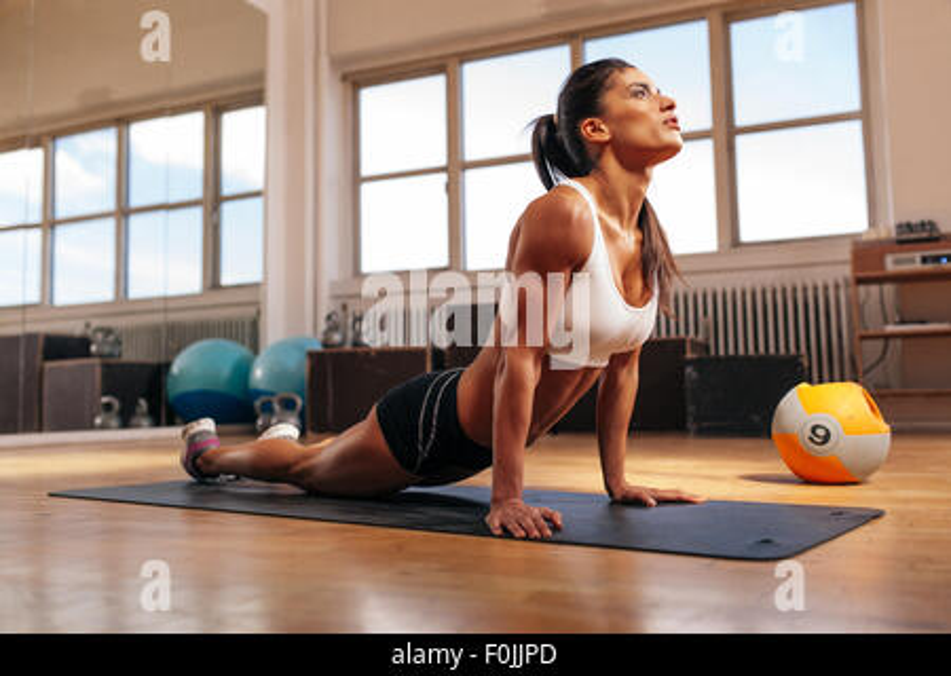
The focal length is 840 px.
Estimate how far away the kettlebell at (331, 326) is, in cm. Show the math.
Edges: (333, 309), (333, 347)
Real size ≈ 24.7 cm
Size in the image = 347 − 309 = 38 px
Depth = focal length × real size / size in the image = 840 × 24.7 / 38 = 546.0 cm
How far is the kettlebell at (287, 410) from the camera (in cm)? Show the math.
Edges: (276, 394), (302, 427)
Real size ≈ 26.2 cm
Size in the image = √((302 − 276)² + (427 − 394)²) = 42 px
Depth = focal length × real size / size in the image = 840 × 26.2 / 42 = 524.0 cm
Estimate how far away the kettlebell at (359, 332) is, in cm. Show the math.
Edges: (354, 313), (359, 347)
Real size ≈ 22.9 cm
Size in the image = √((359 − 354)² + (347 − 313)²) = 34 px
Depth = focal length × real size / size in the image = 840 × 22.9 / 34 = 565.8 cm
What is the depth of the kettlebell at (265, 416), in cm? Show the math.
Edges: (262, 396), (265, 430)
Real size ≈ 21.8 cm
Size in the image = √((265 − 262)² + (430 − 396)²) = 34 px
Depth = focal length × real size / size in the image = 840 × 21.8 / 34 = 538.6 cm
